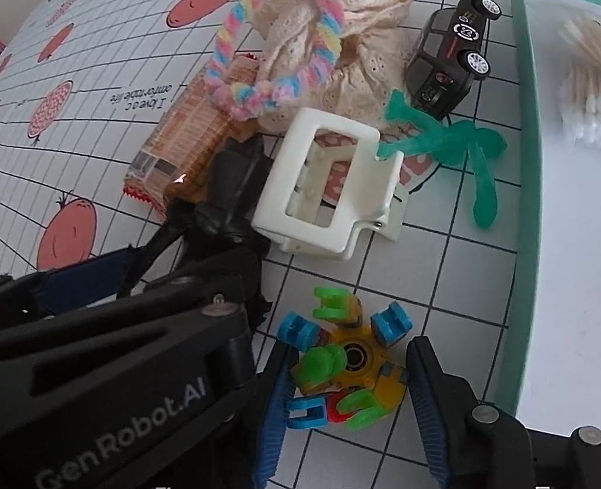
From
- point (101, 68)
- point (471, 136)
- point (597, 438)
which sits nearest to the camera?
point (597, 438)

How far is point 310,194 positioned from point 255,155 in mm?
29

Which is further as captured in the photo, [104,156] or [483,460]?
[104,156]

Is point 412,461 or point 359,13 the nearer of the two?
point 412,461

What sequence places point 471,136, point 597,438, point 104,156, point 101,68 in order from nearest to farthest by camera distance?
1. point 597,438
2. point 471,136
3. point 104,156
4. point 101,68

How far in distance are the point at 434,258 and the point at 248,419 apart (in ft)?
0.298

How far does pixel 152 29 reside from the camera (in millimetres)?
253

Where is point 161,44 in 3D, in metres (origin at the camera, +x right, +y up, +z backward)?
(-0.113, 0.154, -0.237)

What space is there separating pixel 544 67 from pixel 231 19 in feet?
0.495

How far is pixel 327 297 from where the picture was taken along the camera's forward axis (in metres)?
0.103

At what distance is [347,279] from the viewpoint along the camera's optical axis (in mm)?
139

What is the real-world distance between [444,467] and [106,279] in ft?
0.473

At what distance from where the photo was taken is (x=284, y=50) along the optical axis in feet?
0.459

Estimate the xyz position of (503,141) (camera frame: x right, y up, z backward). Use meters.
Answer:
(0.082, 0.043, -0.127)

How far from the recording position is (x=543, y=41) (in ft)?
0.428

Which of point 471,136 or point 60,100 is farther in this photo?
point 60,100

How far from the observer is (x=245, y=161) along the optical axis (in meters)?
0.143

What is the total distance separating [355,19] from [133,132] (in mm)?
152

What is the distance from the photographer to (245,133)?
15.7 cm

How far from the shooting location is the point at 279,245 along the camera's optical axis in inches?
6.01

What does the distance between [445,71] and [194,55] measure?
174 mm

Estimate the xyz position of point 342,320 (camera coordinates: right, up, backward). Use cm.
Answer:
(1.2, -2.2, -10.1)

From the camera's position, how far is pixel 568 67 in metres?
0.122
